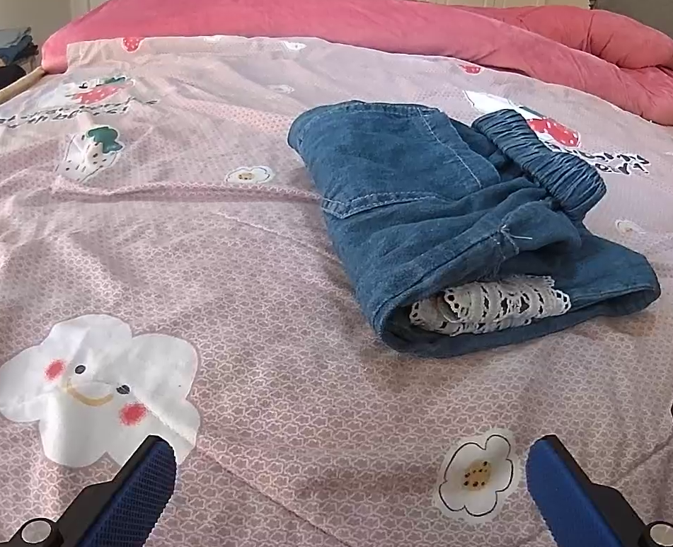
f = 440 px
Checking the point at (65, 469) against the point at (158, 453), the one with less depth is the point at (158, 453).
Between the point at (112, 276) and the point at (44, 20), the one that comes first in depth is the point at (112, 276).
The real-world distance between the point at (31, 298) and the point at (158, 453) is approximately 5.6 inches.
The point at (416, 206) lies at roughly 7.4 inches from the camera.
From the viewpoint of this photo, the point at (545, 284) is 7.5 inches away.
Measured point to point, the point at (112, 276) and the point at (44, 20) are 125.5 inches apart.
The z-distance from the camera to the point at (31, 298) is 7.1 inches.
